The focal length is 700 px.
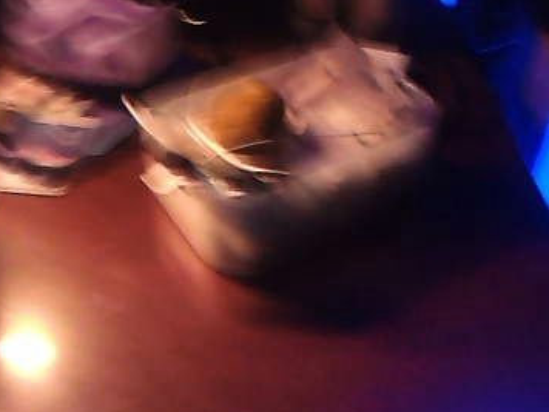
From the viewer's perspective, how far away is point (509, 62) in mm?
839

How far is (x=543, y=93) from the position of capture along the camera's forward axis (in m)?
0.757

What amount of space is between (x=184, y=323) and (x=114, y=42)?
0.301 m

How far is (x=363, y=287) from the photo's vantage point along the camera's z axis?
53.1 cm

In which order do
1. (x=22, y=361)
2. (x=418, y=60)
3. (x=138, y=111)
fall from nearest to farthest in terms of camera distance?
1. (x=22, y=361)
2. (x=138, y=111)
3. (x=418, y=60)

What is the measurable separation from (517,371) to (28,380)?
32.3cm

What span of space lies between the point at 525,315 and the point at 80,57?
0.461 metres

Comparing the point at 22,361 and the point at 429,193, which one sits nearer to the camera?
the point at 22,361

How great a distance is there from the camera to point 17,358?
0.482 metres

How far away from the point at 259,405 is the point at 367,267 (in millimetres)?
144

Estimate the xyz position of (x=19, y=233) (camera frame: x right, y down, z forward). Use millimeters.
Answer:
(-205, 22, 571)

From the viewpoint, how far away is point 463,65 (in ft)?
2.503

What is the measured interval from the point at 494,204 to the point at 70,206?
1.184 feet

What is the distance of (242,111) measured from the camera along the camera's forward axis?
1.714 feet

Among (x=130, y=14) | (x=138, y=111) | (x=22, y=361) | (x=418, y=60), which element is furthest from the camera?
(x=418, y=60)

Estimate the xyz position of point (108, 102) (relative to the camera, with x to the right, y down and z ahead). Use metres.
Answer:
(-0.165, -0.103, 0.694)

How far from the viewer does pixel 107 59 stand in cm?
67.2

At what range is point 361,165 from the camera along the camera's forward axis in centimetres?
53.5

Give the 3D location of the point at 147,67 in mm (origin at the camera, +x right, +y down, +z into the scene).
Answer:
(-129, -140, 703)

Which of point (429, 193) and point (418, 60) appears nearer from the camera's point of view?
point (429, 193)

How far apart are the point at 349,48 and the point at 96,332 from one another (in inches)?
13.15

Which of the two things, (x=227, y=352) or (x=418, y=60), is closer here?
(x=227, y=352)

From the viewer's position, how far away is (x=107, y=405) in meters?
0.455
